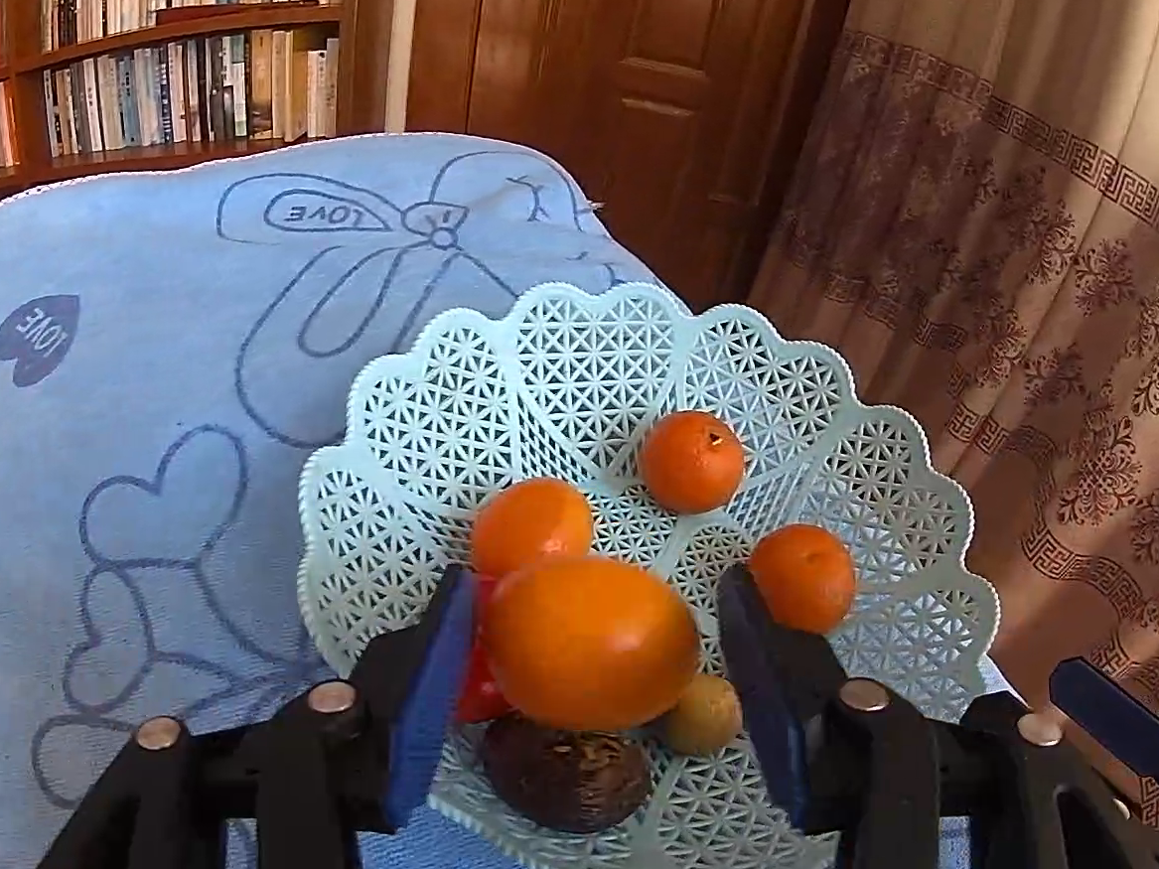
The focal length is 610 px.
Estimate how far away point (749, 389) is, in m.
0.25
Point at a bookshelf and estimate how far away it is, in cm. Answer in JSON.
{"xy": [353, 16], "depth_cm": 77.9}
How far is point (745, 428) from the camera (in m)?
0.25
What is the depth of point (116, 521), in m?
0.17
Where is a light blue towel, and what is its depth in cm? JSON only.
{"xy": [66, 415], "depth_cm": 19.7}
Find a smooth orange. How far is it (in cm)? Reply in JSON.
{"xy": [590, 644], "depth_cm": 10.1}
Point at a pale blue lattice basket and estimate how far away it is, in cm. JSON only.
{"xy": [557, 388], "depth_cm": 23.9}
